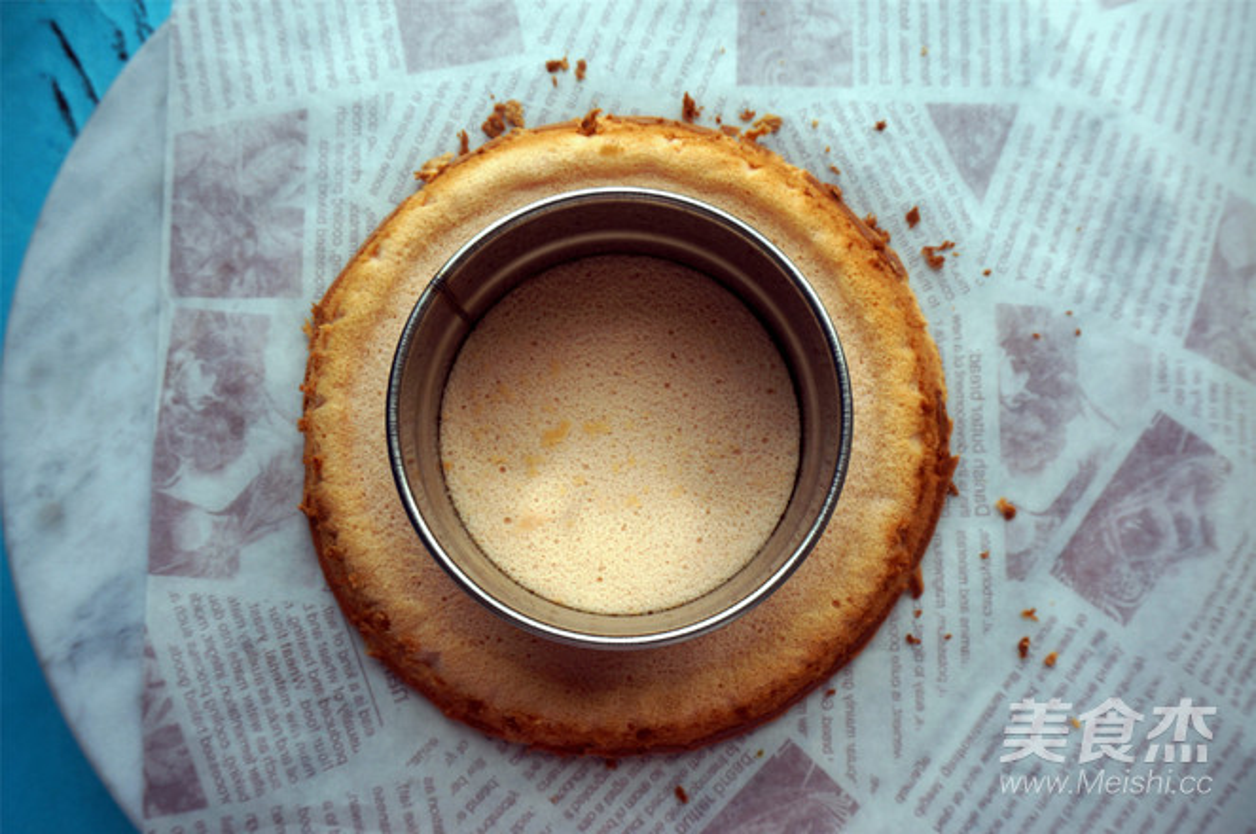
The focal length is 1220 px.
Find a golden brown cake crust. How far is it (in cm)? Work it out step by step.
Location: (699, 666)
Edge pixels: (319, 552), (938, 359)
Apparent span = sqrt((938 - 319)^2 + (552 - 359)^2) = 648 px
True span: about 20.0 cm
Depth = focal length * true span / apparent span = 1220 * 20.0 / 648 = 37.7 cm
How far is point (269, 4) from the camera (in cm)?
40.1
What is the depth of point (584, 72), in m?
0.399
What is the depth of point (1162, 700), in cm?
39.0
